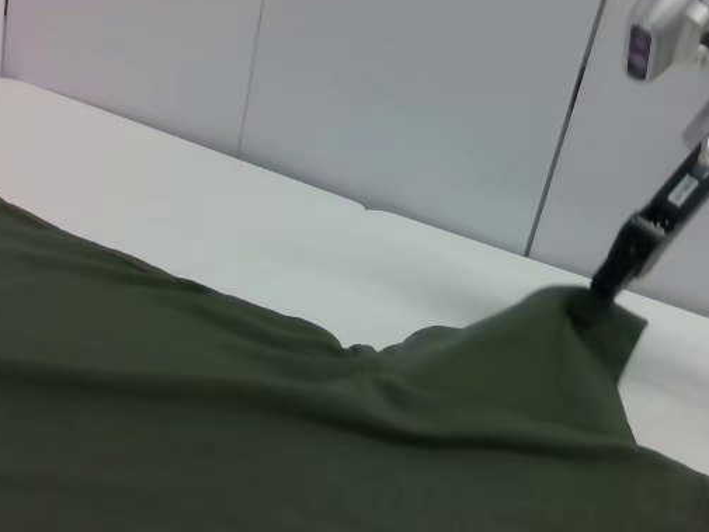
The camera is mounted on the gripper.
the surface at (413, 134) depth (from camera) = 93 centimetres
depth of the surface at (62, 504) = 38 centimetres
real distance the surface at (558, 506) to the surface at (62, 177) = 57 centimetres
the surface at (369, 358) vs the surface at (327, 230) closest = the surface at (369, 358)
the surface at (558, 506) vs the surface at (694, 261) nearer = the surface at (558, 506)
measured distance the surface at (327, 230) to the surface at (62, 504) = 50 centimetres
